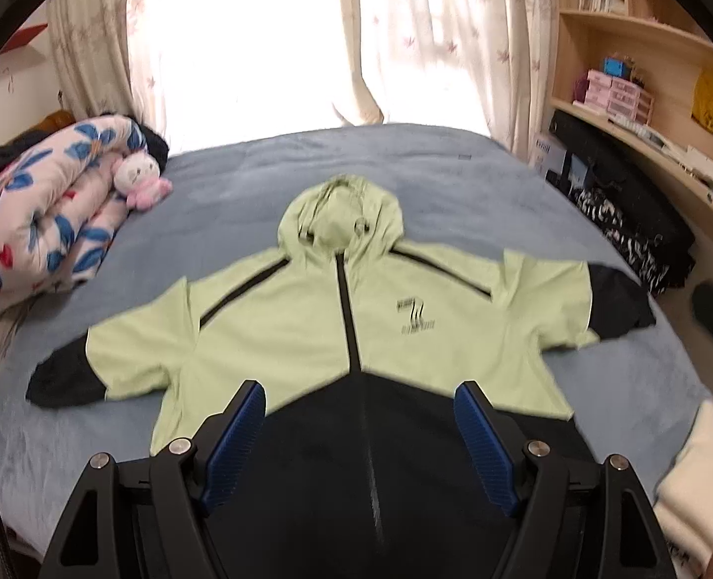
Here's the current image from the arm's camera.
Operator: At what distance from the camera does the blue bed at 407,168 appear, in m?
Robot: Somewhere near 0.835 metres.
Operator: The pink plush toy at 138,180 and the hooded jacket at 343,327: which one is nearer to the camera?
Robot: The hooded jacket sits closer.
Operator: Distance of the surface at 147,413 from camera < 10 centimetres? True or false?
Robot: false
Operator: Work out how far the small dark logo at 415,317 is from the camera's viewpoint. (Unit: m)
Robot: 0.452 metres.
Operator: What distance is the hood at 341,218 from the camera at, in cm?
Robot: 60.0 centimetres from the camera.
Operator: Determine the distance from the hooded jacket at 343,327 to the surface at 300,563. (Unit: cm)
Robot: Somewhere around 32.1 centimetres.
